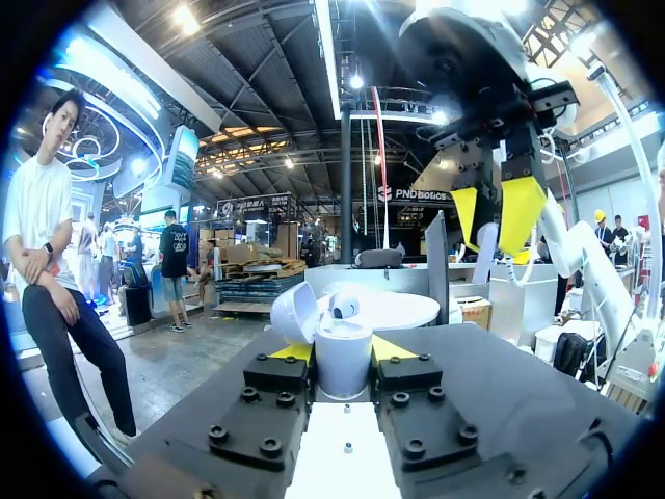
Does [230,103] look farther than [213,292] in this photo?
Yes

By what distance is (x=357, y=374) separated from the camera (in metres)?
0.080

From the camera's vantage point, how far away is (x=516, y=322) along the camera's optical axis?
5.057ft

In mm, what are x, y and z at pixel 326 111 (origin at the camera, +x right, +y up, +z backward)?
(-327, 2970, -3856)

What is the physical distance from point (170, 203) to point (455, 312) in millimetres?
4253

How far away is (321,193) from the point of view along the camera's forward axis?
5712 millimetres

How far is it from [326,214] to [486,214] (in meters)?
5.556

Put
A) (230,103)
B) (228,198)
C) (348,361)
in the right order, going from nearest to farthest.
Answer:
1. (348,361)
2. (230,103)
3. (228,198)

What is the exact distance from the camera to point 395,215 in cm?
513.3

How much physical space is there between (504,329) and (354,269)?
69.32 inches

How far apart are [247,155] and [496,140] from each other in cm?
594.4

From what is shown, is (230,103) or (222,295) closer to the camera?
(222,295)

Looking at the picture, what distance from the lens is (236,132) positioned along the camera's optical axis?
4.275 metres

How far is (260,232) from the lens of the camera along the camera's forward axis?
4996 millimetres

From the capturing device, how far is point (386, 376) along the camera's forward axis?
6.7 centimetres

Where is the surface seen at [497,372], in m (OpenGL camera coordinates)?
(0.297, -0.227, -0.295)

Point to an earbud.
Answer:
(343, 304)

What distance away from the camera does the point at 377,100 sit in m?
2.521
